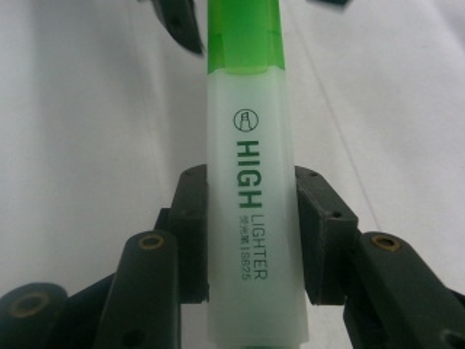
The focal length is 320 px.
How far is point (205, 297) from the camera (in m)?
0.07
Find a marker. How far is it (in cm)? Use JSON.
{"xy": [256, 279], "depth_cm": 7.1}
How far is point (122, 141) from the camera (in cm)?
15.0
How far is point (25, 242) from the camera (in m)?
0.13
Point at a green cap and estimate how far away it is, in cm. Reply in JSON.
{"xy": [244, 41], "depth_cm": 8.1}
